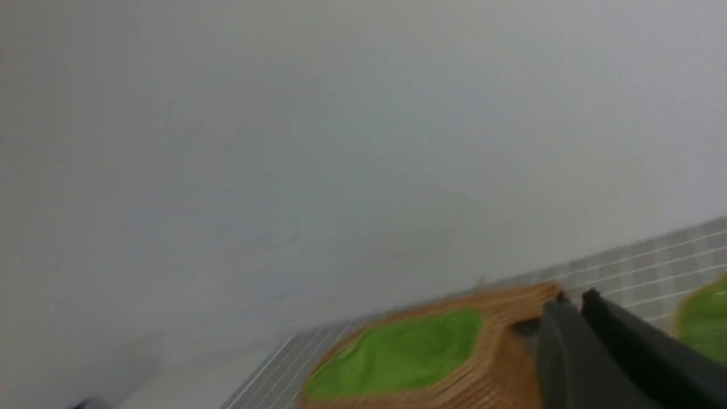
The range from the camera to the point at (x=416, y=34) is 24.6 inches.
Comparing how far the point at (x=23, y=204) and the point at (x=473, y=228) are from the camera, the farther is the point at (x=23, y=204).
The camera is separated from the point at (x=216, y=325) by 34.7 inches.
In the real scene, the point at (x=473, y=228) and the point at (x=216, y=325) are separated by 18.6 inches, point to point.
The camera's distance to the point at (x=204, y=334) comes out to 35.1 inches.
In camera coordinates, the point at (x=35, y=300) has a depth of 36.5 inches.
